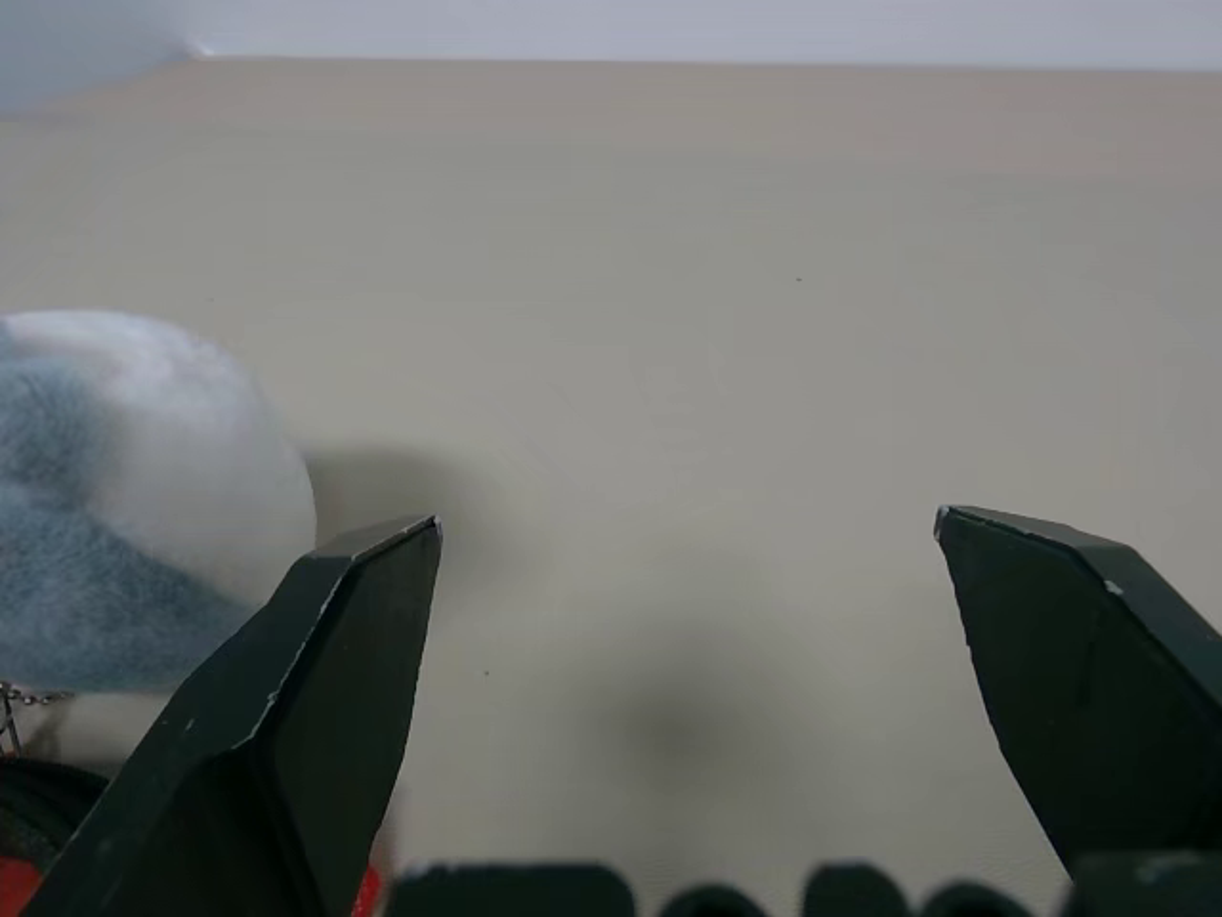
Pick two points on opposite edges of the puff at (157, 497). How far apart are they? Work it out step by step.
Physical size ≈ 6.8 cm
Edge pixels: (157, 321), (157, 692)
Apparent size = 692 − 321 = 371 px
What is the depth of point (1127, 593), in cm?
7.0
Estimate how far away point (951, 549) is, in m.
0.10
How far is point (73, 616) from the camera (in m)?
0.12
